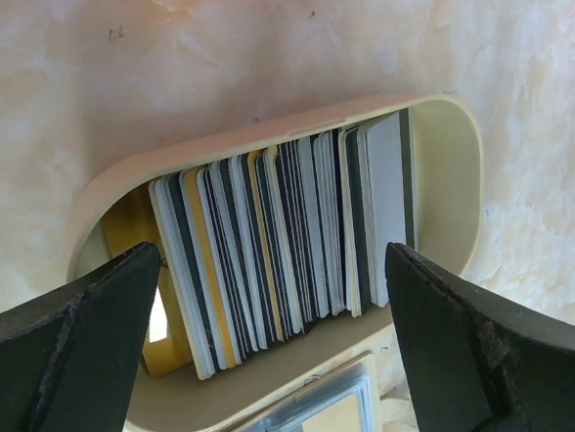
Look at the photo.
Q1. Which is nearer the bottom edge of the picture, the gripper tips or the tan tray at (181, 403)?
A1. the tan tray at (181, 403)

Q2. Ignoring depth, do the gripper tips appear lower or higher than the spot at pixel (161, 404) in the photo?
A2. higher

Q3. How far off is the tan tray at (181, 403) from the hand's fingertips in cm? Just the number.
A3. 7.2

